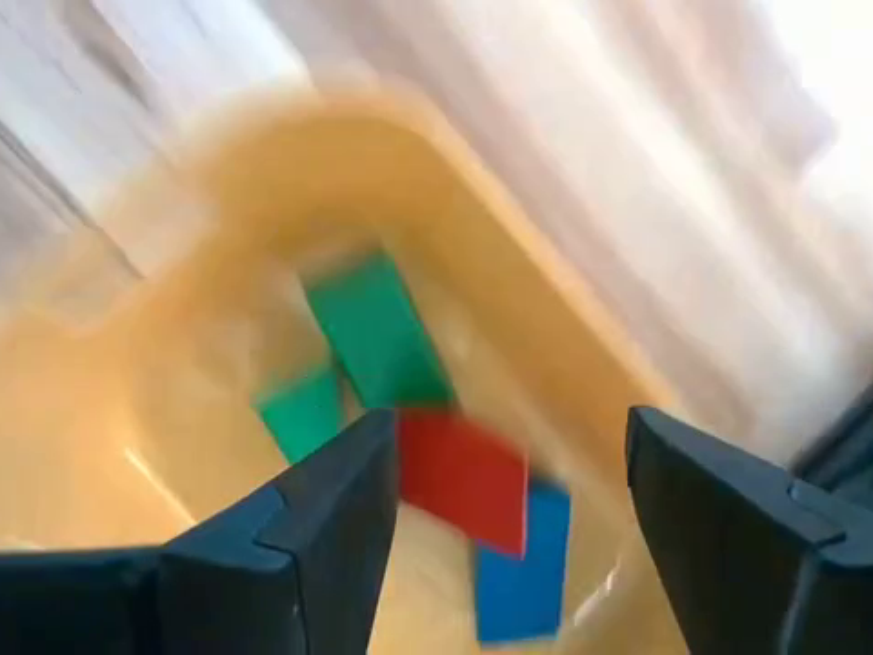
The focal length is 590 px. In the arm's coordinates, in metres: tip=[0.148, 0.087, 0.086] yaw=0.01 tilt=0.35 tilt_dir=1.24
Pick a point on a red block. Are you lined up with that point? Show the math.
Red block: at (462, 470)
Going straight down, the gripper lands at: (458, 372)
Gap right in the image ~ -0.001 m
Gap up in the image ~ -0.029 m
Image right, in the arm's axes = (cos(yaw), sin(yaw)) = (cos(0.01), sin(0.01)) = (1.000, 0.010)
Image up, in the arm's axes = (-sin(yaw), cos(yaw)) = (-0.010, 1.000)
Move = gap right * image right + gap up * image up = -0.001 * (1.000, 0.010) + (-0.029) * (-0.010, 1.000) = (-0.001, -0.029) m
Target = tip + move = (0.148, 0.087) + (-0.001, -0.029) = (0.147, 0.058) m
Distance to move = sqrt((-0.001)**2 + (-0.029)**2) = 0.029 m
Lined up (within 0.02 m)? 0.029 >= 0.02, so no
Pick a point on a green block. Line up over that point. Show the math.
Green block: at (362, 306)
Going straight down, the gripper lands at: (458, 372)
Gap right in the image ~ -0.034 m
Gap up in the image ~ 0.023 m
Image right, in the arm's axes = (cos(yaw), sin(yaw)) = (cos(0.01), sin(0.01)) = (1.000, 0.010)
Image up, in the arm's axes = (-sin(yaw), cos(yaw)) = (-0.010, 1.000)
Move = gap right * image right + gap up * image up = -0.034 * (1.000, 0.010) + 0.023 * (-0.010, 1.000) = (-0.034, 0.023) m
Target = tip + move = (0.148, 0.087) + (-0.034, 0.023) = (0.114, 0.110) m
Distance to move = sqrt((-0.034)**2 + 0.023**2) = 0.041 m
Lined up to begin with (within 0.02 m)? 0.041 >= 0.02, so no
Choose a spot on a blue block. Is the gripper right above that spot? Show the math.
Blue block: at (519, 583)
Going straight down, the gripper lands at: (458, 372)
Gap right in the image ~ 0.021 m
Gap up in the image ~ -0.076 m
Image right, in the arm's axes = (cos(yaw), sin(yaw)) = (cos(0.01), sin(0.01)) = (1.000, 0.010)
Image up, in the arm's axes = (-sin(yaw), cos(yaw)) = (-0.010, 1.000)
Move = gap right * image right + gap up * image up = 0.021 * (1.000, 0.010) + (-0.076) * (-0.010, 1.000) = (0.022, -0.076) m
Target = tip + move = (0.148, 0.087) + (0.022, -0.076) = (0.170, 0.011) m
Distance to move = sqrt(0.022**2 + (-0.076)**2) = 0.079 m
Lined up (within 0.02 m)? 0.079 >= 0.02, so no
